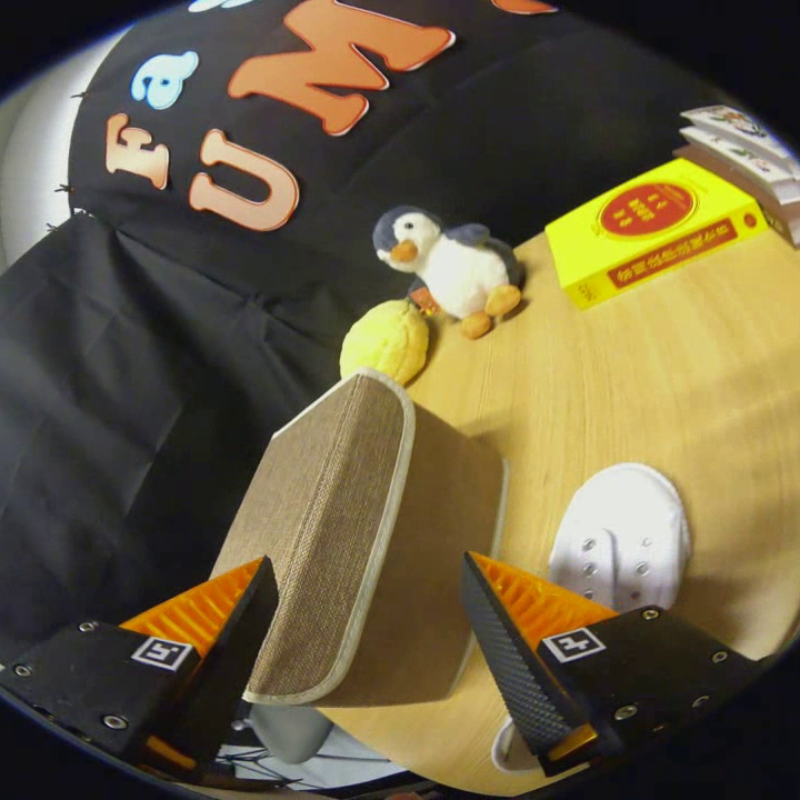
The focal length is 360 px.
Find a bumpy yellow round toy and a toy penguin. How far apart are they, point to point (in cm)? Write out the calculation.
Bumpy yellow round toy: at (383, 342), depth ≈ 53.2 cm
Toy penguin: at (463, 262), depth ≈ 42.5 cm
Difference across the image ≈ 14.4 cm
Depth difference = 53.2 − 42.5 = 10.7 cm
Straight-line distance = √(difference across the image² + depth difference²) = √(14.4² + 10.7²) = 17.9 cm
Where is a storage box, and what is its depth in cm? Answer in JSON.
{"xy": [375, 498], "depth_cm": 21.9}
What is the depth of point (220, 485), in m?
1.017
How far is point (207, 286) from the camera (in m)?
1.048
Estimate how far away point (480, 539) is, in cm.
26.0
